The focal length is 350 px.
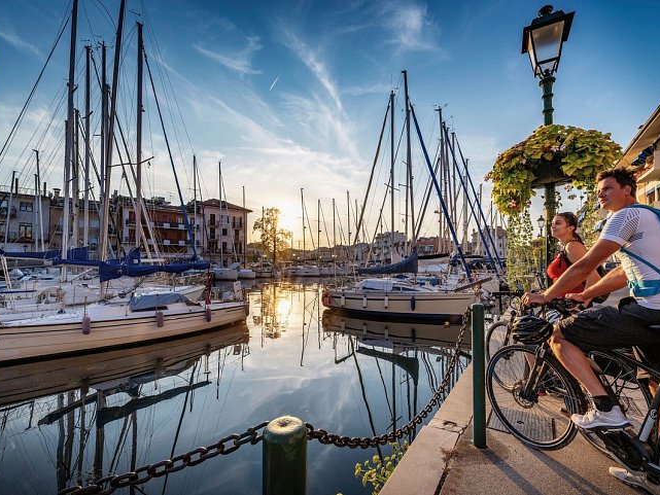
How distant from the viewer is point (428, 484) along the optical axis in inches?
95.8

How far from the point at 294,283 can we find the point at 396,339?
102 ft

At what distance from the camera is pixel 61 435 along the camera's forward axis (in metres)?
6.36

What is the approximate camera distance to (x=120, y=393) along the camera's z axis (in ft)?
27.1

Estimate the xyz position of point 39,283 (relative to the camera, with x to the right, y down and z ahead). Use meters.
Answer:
(-15.82, 1.98, 19.63)

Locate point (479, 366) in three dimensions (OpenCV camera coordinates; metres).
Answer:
(1.23, 0.99, 2.87)

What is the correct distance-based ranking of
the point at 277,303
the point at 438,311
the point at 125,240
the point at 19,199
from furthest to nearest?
the point at 125,240 → the point at 19,199 → the point at 277,303 → the point at 438,311

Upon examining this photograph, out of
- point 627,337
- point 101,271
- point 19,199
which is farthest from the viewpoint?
point 19,199

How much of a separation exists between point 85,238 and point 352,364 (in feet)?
52.2

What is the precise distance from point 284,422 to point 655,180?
2729 centimetres

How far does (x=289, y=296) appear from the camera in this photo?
2895 centimetres

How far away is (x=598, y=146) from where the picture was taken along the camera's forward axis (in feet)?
12.9

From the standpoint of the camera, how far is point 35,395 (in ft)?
26.8

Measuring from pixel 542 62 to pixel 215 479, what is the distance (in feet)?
23.1

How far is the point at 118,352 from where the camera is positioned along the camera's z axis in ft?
38.1

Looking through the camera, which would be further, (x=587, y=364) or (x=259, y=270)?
(x=259, y=270)

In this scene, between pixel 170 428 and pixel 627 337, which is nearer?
pixel 627 337

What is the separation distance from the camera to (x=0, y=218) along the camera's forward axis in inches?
1534

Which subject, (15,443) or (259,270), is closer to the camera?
(15,443)

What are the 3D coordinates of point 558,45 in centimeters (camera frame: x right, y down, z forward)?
(272, -240, 412)

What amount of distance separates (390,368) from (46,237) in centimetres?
5000

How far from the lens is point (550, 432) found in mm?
3001

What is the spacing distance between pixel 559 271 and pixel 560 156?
5.02ft
